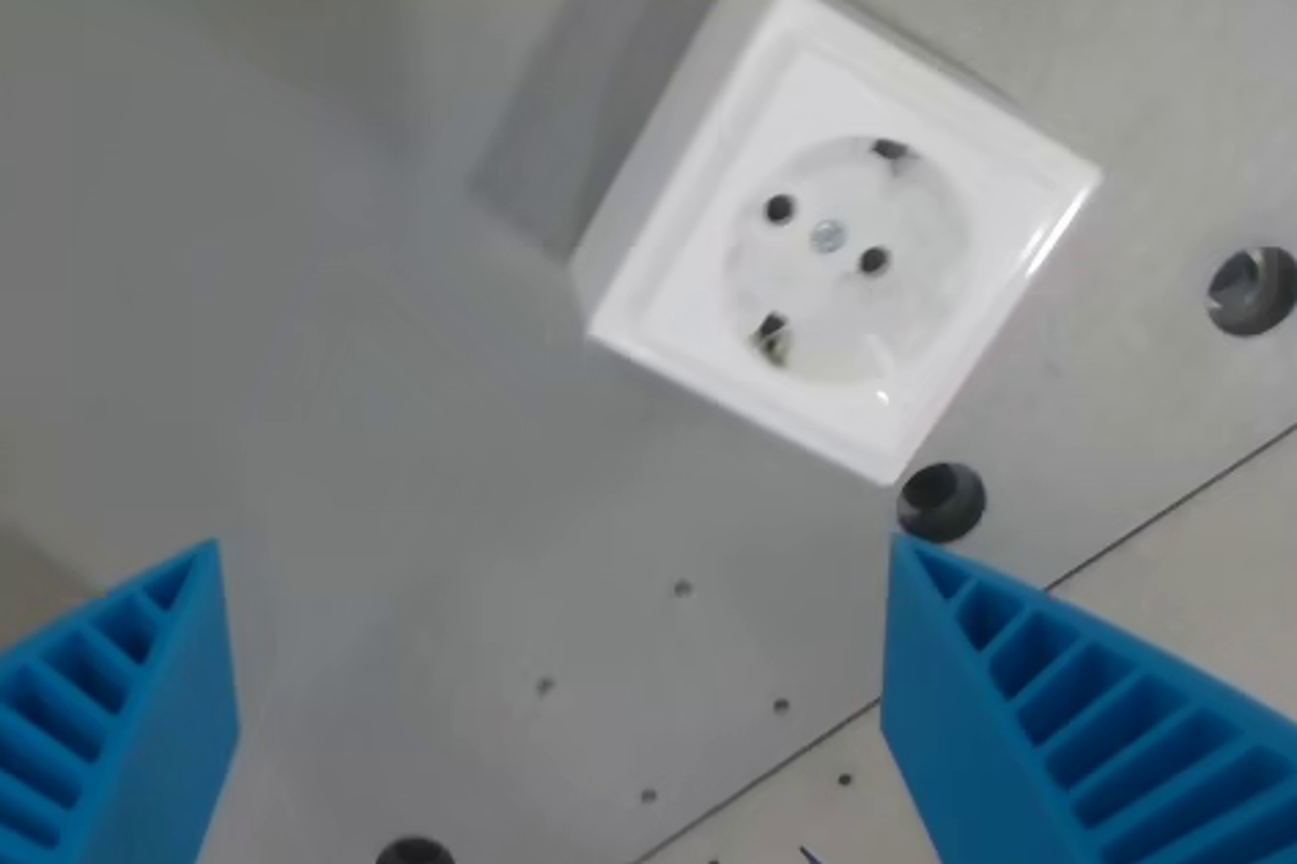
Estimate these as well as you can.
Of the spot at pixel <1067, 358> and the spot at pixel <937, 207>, the spot at pixel <937, 207> is higher.
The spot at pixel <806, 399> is 51 mm above the tabletop.
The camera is 310 mm above the tabletop.
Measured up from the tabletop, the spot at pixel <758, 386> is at 51 mm.
